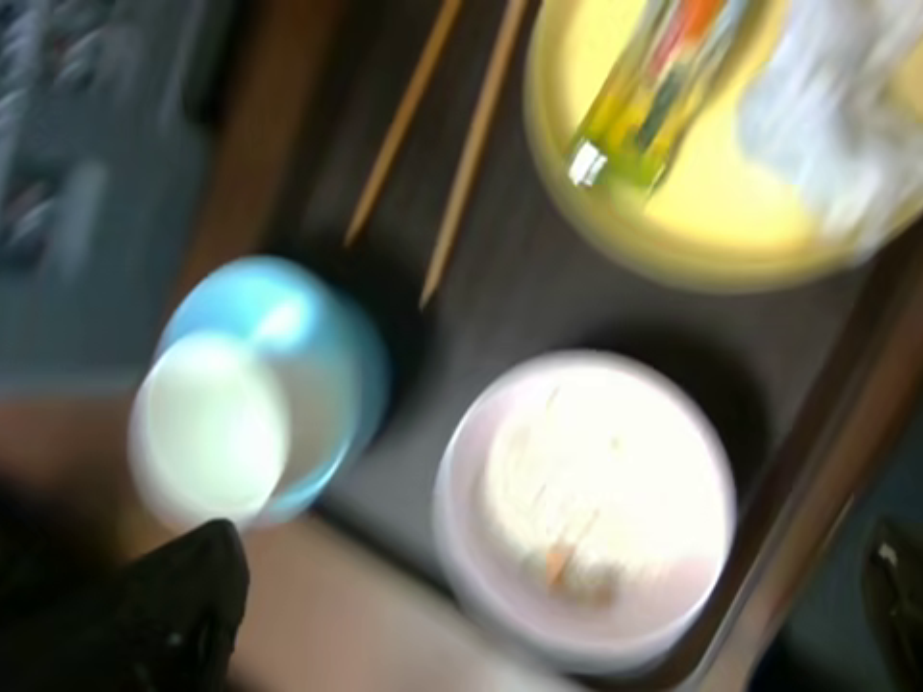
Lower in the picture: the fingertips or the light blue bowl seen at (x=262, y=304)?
the fingertips
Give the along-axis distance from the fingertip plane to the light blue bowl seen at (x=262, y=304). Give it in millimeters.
~233 millimeters
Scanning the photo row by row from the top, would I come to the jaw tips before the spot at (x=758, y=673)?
yep
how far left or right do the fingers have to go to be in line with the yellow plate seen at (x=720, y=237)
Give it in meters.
right by 0.077 meters
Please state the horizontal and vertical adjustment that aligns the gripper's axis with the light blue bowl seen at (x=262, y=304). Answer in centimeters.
left by 14.8 centimeters, down by 4.6 centimeters
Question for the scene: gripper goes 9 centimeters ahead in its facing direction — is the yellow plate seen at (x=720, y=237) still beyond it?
yep
